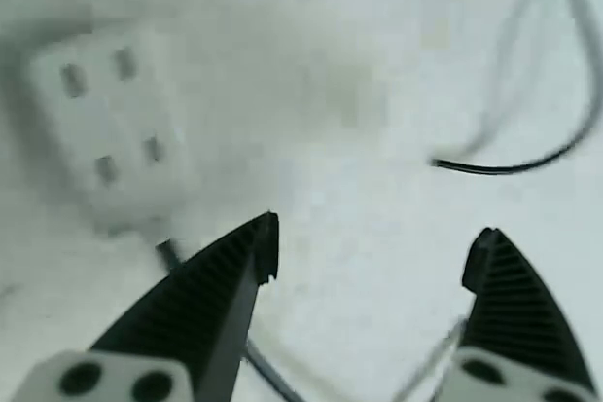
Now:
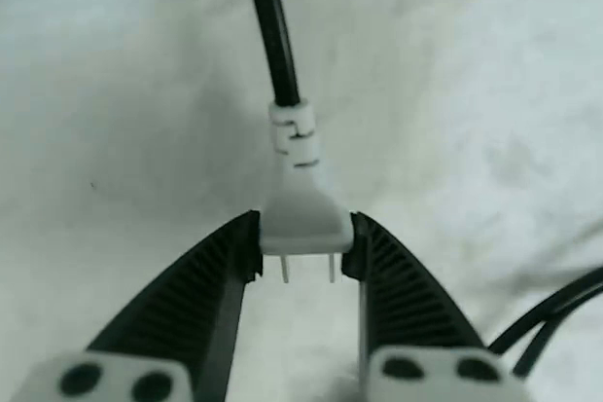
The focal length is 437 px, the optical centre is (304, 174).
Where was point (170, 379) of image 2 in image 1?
on the gripper
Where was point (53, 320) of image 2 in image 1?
out of view
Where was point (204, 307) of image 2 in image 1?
on the gripper
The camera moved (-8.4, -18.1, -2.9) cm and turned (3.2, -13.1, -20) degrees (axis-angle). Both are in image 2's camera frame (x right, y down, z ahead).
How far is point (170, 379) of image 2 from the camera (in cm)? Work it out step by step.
Match in image 1: it moves with the camera, so can't triangulate
Depth by eye ≈ 7.6 cm
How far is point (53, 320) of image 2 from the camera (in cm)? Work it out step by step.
Match in image 1: out of view, so can't triangulate
Depth by eye ≈ 13.2 cm
